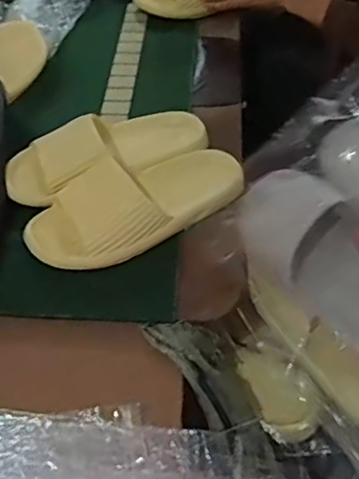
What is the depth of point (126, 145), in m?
0.67
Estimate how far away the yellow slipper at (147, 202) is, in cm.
64.5
